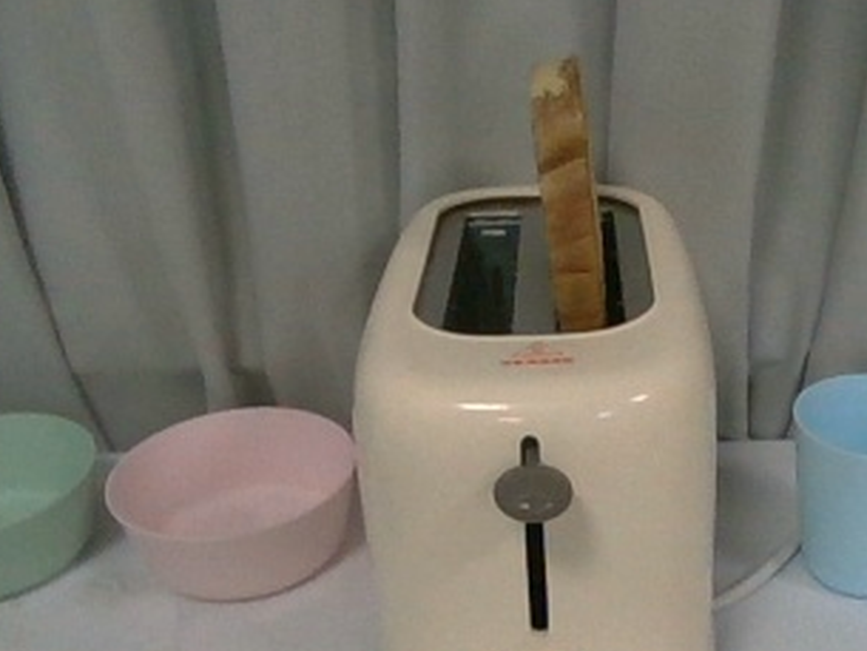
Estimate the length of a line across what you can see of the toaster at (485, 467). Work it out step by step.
True size ≈ 12.0 cm
Edge pixels: (362, 467), (714, 467)
Size in pixels = 714 - 362 = 352 px
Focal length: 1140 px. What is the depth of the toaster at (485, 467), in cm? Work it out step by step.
Distance = focal length · true size / size in pixels = 1140 · 12.0 / 352 = 38.9 cm
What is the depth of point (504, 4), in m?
0.481
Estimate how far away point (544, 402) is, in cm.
36.4
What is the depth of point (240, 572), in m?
0.513
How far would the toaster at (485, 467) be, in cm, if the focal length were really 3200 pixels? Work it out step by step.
Distance = focal length · true size / size in pixels = 3200 · 12.0 / 352 = 109.1 cm
